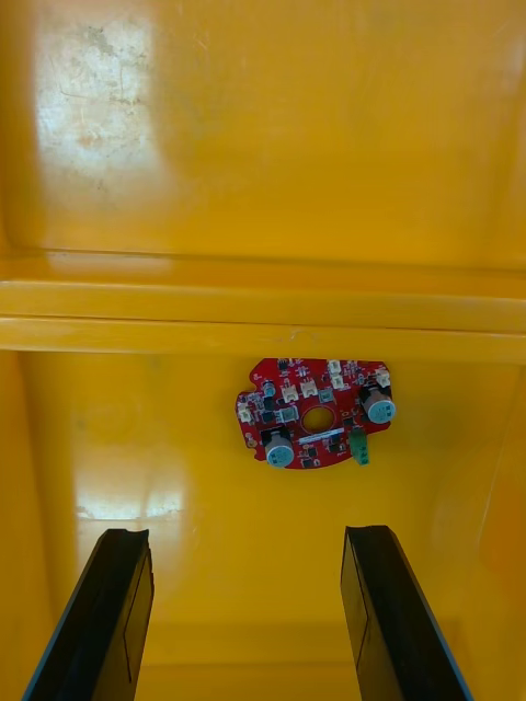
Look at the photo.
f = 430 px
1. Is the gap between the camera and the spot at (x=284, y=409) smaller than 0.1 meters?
no
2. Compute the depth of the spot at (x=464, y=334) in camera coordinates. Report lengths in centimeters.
about 18.7 centimeters
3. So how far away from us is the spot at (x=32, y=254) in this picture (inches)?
about 9.0 inches
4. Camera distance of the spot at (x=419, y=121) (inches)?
about 8.6 inches
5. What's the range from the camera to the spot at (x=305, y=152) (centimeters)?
about 22.1 centimeters
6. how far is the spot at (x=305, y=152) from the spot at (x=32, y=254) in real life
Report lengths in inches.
about 6.1 inches
